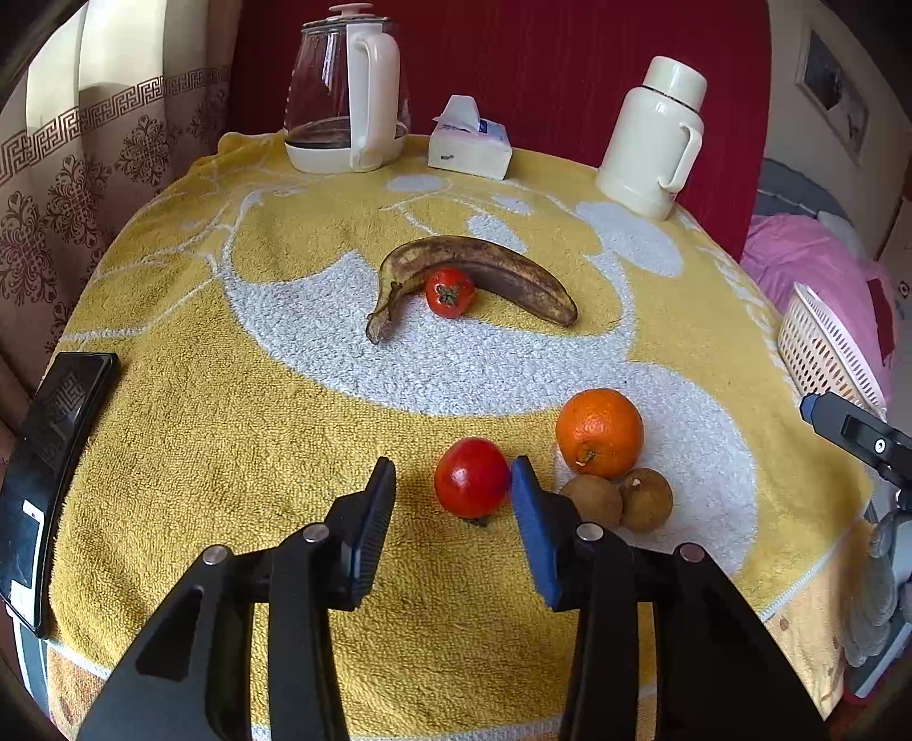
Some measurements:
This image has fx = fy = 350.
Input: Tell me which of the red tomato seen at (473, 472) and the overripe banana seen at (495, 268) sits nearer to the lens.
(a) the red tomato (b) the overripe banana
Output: a
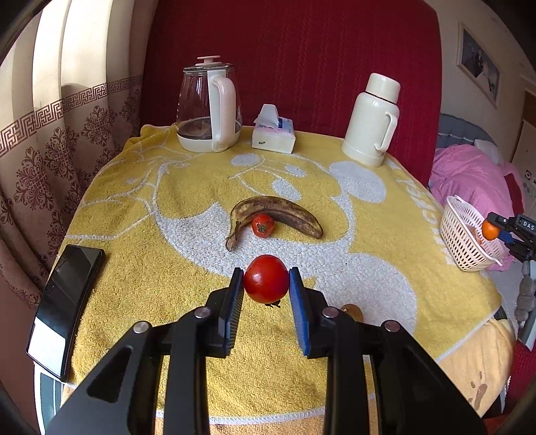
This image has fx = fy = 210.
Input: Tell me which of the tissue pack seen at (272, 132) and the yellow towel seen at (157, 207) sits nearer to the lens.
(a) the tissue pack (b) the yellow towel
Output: b
